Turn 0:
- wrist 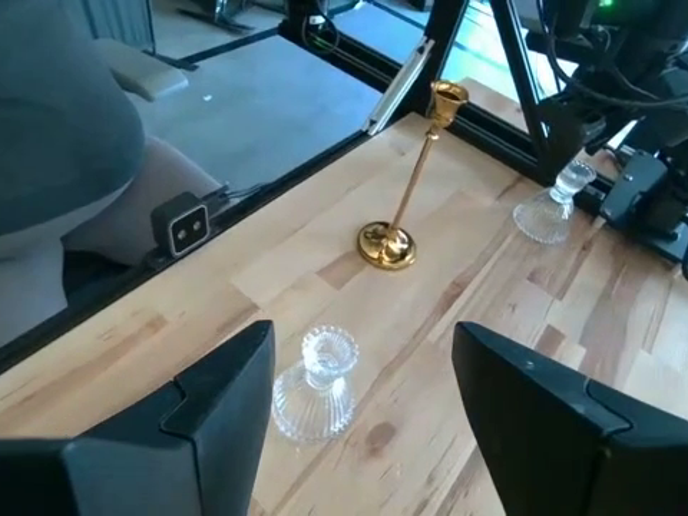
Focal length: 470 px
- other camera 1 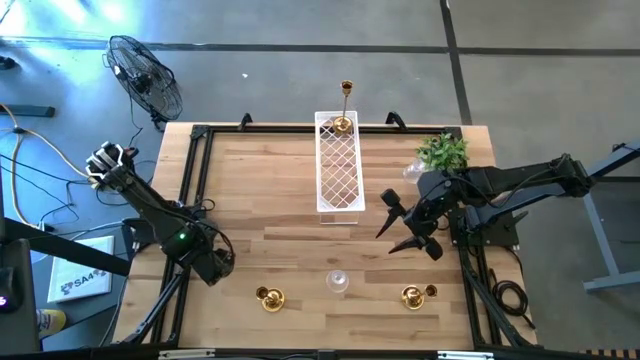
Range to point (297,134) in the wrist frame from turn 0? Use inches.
About 79 inches.
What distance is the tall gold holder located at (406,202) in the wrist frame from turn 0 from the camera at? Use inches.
Depth: 18 inches.
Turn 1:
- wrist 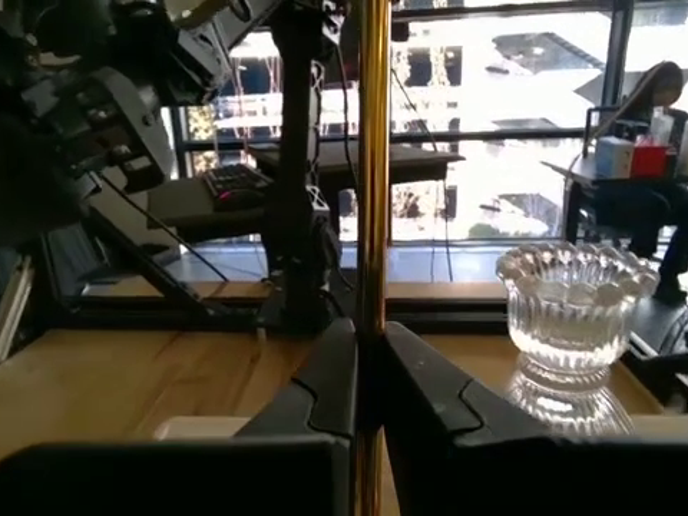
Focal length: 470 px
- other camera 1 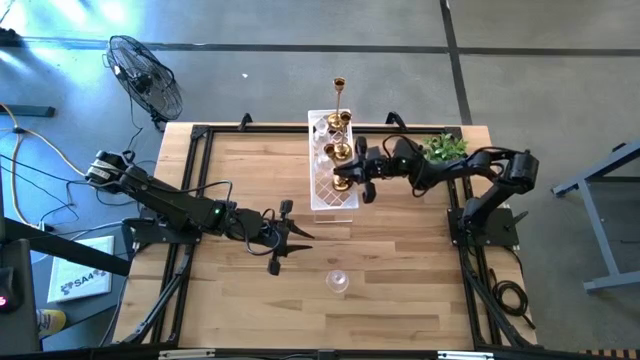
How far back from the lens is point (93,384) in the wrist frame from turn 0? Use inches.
Maybe 14 inches.
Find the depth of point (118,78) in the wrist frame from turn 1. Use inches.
Depth: 9 inches.
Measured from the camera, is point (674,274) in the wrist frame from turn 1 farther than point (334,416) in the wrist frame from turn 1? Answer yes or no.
Yes.
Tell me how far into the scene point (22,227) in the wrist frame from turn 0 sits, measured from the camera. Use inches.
Roughly 21 inches from the viewpoint.
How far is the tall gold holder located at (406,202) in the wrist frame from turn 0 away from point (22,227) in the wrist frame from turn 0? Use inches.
About 18 inches.
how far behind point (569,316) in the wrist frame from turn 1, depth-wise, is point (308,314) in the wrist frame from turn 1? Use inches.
19 inches behind.
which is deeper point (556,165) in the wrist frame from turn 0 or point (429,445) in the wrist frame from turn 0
Point (556,165) in the wrist frame from turn 0 is further.
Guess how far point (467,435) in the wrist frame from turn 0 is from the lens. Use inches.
16 inches or so.
